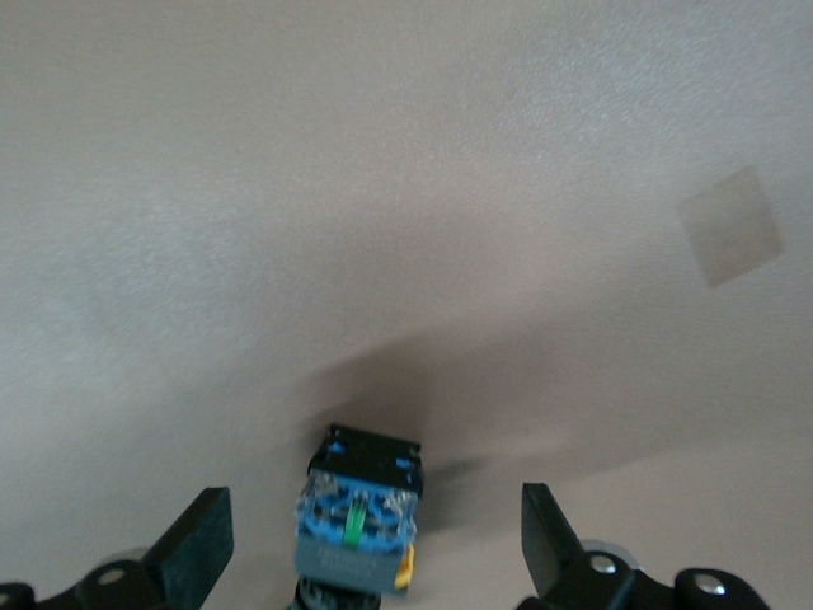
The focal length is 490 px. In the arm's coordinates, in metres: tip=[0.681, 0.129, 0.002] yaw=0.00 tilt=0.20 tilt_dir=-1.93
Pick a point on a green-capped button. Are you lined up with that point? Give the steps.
Green-capped button: pixel (357, 524)
Spot straight below the gripper: (379, 496)
Offset right in the image ≈ -0.004 m
Offset up in the image ≈ 0.003 m
Image right, in the arm's axes = (cos(yaw), sin(yaw)) = (cos(0.00), sin(0.00)) = (1.000, 0.000)
Image up, in the arm's axes = (-sin(yaw), cos(yaw)) = (0.000, 1.000)
Move = offset right * image right + offset up * image up = -0.004 * (1.000, 0.000) + 0.003 * (0.000, 1.000) = (-0.004, 0.003) m
Goal = tip + move = (0.681, 0.129) + (-0.004, 0.003) = (0.677, 0.132) m
Length of the move = sqrt((-0.004)^2 + 0.003^2) = 0.005 m
Lined up (within 0.02 m)? 0.005 < 0.02, so yes
